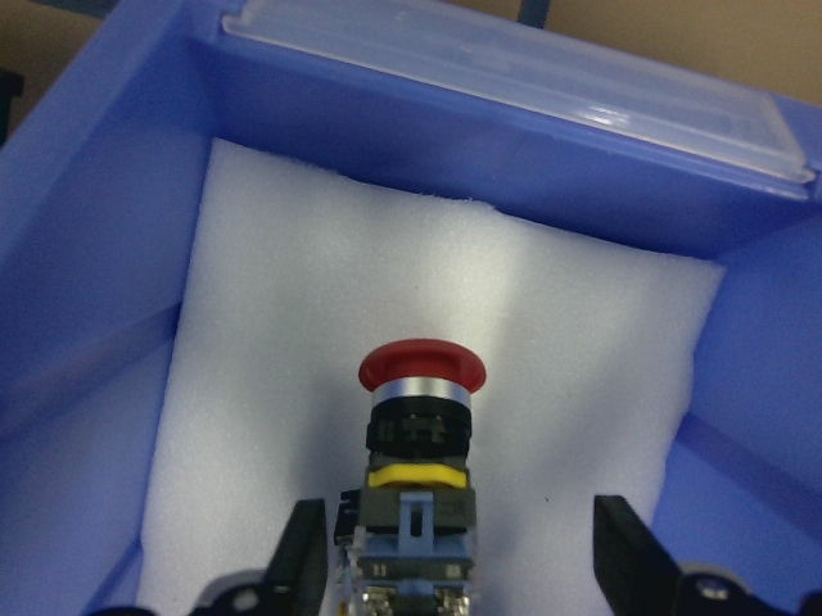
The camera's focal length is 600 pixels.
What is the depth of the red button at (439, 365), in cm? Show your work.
Physical span: about 3.7 cm
Edge pixels: (361, 364), (483, 366)
Apparent span = sqrt((483 - 361)^2 + (366 - 364)^2) = 122 px
Distance = focal length * physical span / apparent span = 600 * 3.7 / 122 = 18.2 cm
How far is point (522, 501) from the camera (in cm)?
21.0
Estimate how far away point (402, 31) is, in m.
0.156
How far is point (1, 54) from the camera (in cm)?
19.6
